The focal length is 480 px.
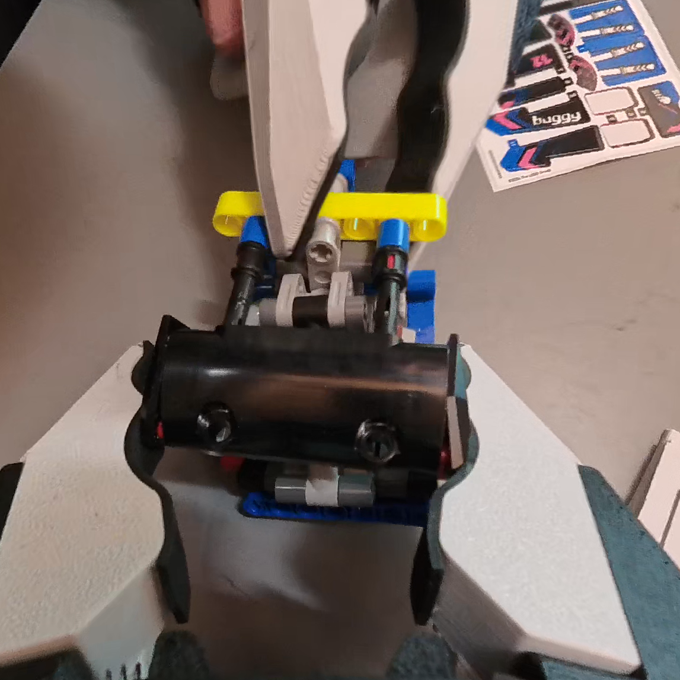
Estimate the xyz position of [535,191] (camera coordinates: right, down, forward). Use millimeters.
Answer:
(70, -53, 190)

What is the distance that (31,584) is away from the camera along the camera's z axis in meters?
0.060

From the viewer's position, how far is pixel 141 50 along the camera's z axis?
8.36 inches

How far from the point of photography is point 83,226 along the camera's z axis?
0.183 m

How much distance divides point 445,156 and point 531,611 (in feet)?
0.332

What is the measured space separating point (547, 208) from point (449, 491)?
14.1 cm

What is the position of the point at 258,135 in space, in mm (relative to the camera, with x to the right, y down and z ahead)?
(-18, -43, 106)

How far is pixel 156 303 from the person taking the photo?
0.172 meters

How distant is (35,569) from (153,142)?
178 millimetres

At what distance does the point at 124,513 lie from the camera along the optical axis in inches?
2.82

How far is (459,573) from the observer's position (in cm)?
6.7

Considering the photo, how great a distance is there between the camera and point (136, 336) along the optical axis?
0.168 metres

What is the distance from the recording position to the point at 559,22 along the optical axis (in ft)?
0.714

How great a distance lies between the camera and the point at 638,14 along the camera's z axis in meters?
0.219

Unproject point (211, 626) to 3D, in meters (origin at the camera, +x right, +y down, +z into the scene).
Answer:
(-0.040, 0.088, 0.136)
